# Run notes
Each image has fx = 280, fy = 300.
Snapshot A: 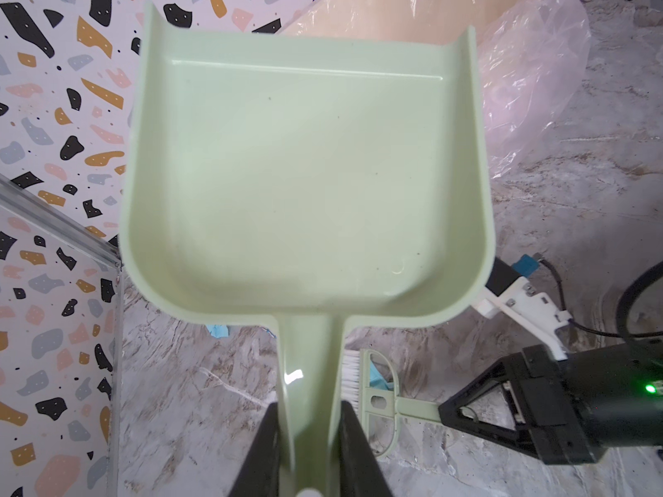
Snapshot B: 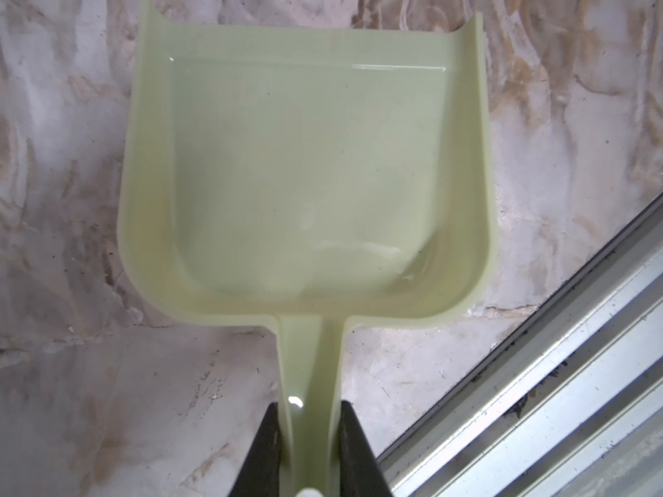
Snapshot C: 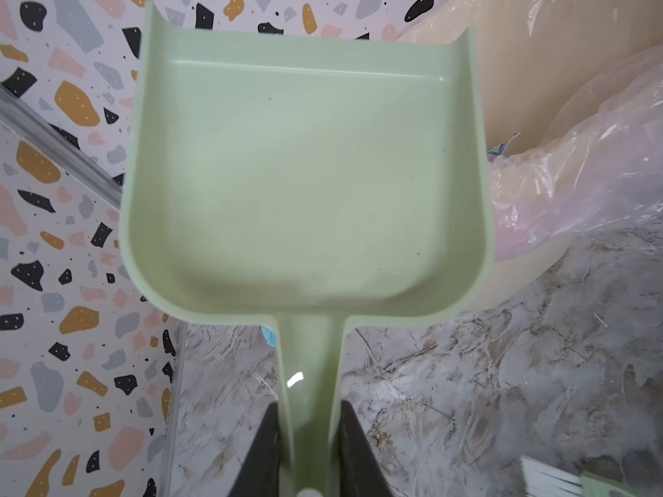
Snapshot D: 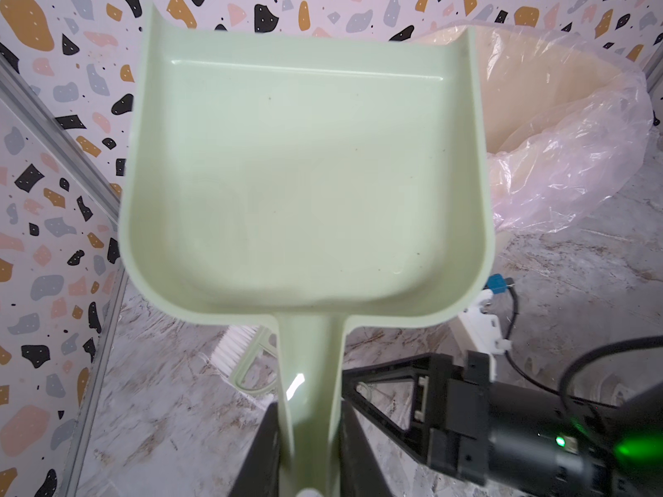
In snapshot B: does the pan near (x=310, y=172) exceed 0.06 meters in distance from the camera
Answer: yep
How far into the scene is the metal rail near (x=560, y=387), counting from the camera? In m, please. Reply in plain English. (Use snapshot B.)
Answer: I'd say 0.143 meters.
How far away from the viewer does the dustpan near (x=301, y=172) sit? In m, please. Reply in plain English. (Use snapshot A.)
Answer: That's 0.116 meters.
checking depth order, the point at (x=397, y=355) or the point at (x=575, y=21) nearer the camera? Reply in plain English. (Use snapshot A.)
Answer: The point at (x=575, y=21), I think.
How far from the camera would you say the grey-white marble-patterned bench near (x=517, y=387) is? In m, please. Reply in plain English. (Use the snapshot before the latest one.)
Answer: Roughly 0.340 meters from the viewpoint.
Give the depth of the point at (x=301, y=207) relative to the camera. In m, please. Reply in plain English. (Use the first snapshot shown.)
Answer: Approximately 0.114 meters.
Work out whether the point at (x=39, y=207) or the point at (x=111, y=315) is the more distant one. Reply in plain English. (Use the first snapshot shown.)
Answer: I think the point at (x=111, y=315).
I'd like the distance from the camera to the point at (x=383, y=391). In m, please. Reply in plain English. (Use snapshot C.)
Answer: About 0.378 meters from the camera.
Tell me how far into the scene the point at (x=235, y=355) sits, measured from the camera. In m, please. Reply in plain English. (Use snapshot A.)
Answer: Somewhere near 0.418 meters.
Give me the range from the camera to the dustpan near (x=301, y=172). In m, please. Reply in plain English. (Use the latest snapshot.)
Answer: It's about 0.118 meters away.
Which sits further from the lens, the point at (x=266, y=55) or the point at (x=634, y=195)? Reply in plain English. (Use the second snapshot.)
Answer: The point at (x=634, y=195) is further.
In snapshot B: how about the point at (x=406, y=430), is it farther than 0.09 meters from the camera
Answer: yep
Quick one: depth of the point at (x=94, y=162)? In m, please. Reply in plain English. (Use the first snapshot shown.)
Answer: 0.488 meters or so.
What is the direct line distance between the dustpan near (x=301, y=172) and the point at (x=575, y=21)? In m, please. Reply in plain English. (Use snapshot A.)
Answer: Roughly 0.243 meters.
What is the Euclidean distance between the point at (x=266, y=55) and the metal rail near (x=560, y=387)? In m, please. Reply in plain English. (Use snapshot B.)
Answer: My estimate is 0.196 meters.
